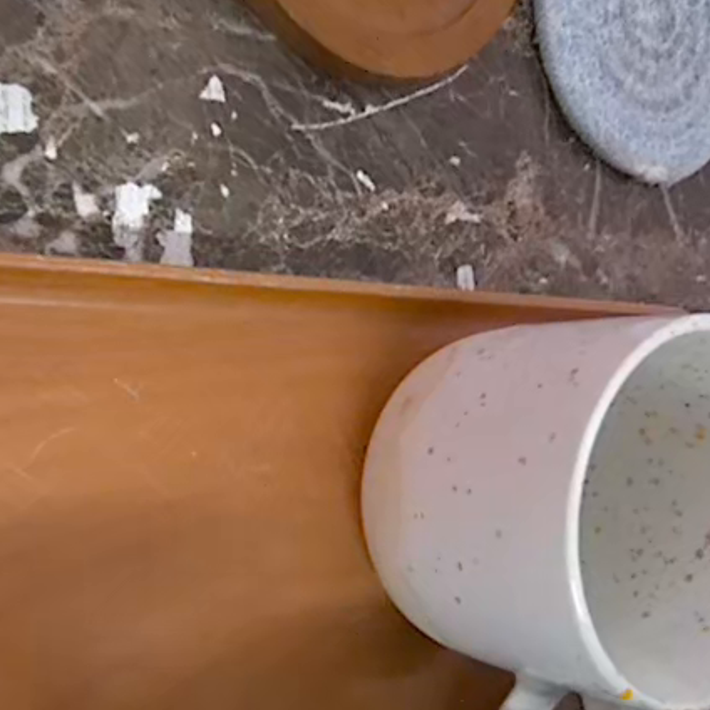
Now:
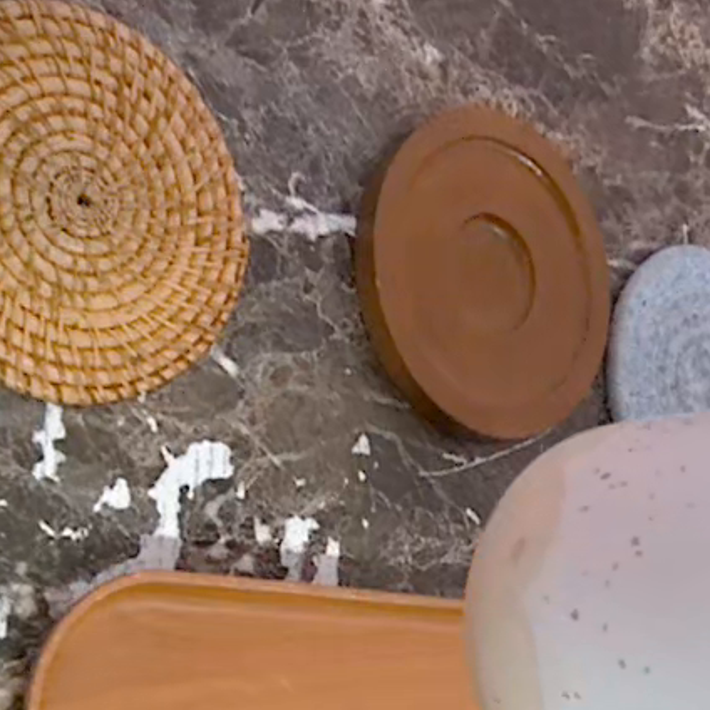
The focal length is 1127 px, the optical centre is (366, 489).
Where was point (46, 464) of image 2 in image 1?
out of view
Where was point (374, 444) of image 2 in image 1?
[230, 88]
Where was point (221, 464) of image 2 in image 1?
[20, 113]
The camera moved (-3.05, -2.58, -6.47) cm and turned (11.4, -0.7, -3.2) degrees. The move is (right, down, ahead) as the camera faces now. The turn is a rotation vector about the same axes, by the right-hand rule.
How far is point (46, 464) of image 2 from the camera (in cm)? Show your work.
Match in image 1: out of view, so can't triangulate
Depth: about 31.1 cm
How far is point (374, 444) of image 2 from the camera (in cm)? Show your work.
Match in image 1: (230, 88)
Lens distortion: small, but non-square pixels can throw off triangulation
Depth: about 37.3 cm
